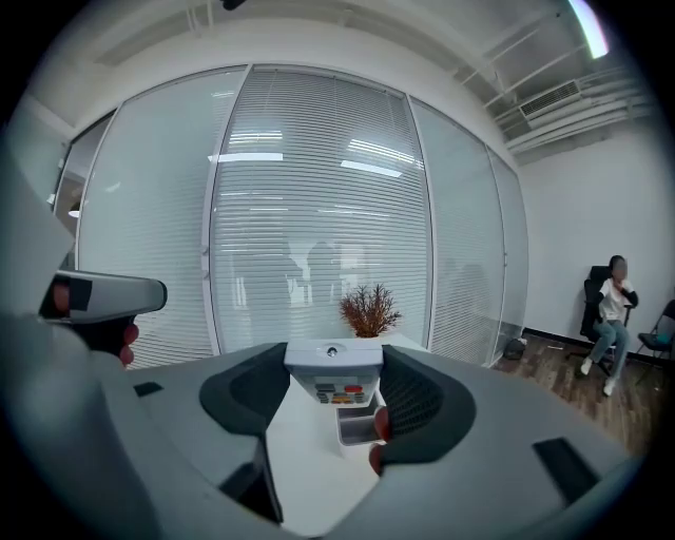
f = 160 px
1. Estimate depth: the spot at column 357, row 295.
Approximately 70.5 centimetres.
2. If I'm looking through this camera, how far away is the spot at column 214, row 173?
Maybe 50.9 centimetres.
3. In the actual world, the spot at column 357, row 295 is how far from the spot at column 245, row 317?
My estimate is 48.7 centimetres.
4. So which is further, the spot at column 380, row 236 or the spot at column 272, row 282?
The spot at column 380, row 236.
